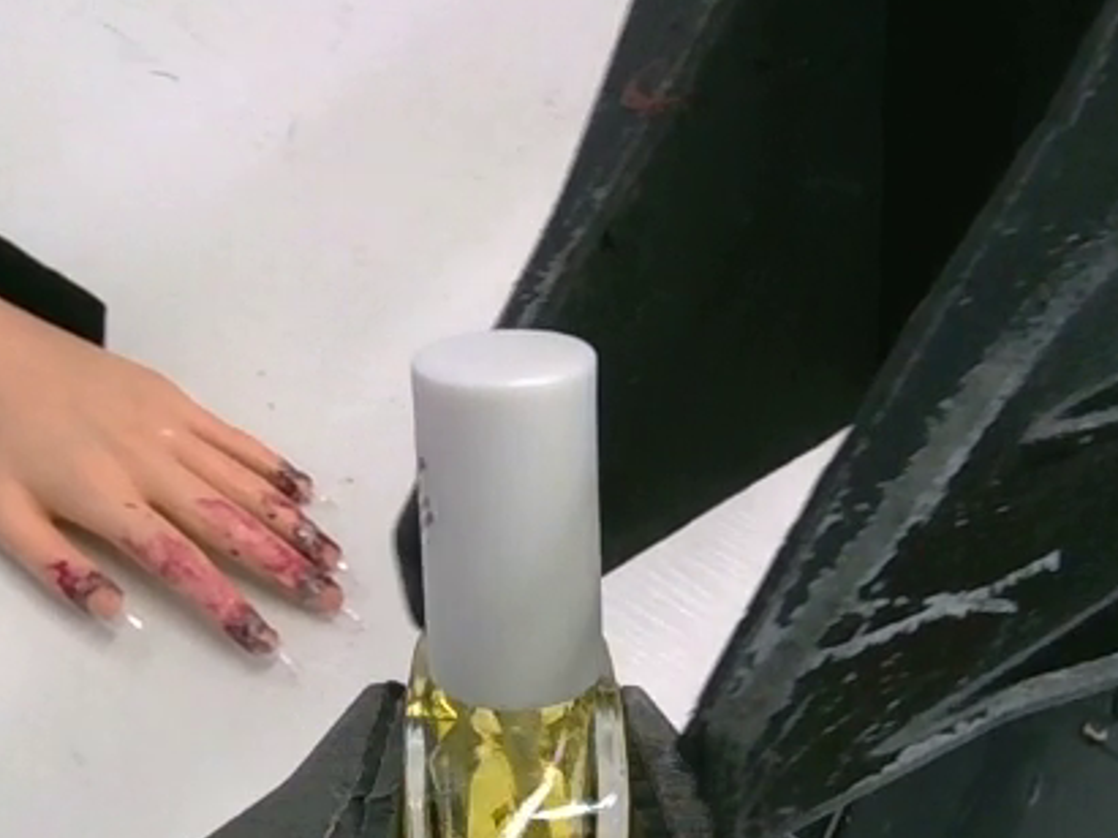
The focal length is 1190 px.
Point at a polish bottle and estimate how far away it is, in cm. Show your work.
Pixel: (512, 703)
Endpoints: (409, 699), (618, 699)
Span in pixels = 618 - 409 = 209 px
Actual span ≈ 2.0 cm
Depth = focal length · actual span / span in pixels = 1190 · 2.0 / 209 = 11.4 cm
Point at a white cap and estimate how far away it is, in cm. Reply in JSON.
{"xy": [504, 384], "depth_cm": 9.6}
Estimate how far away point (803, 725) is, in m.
0.09
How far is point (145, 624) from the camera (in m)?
0.43
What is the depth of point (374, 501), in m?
0.47
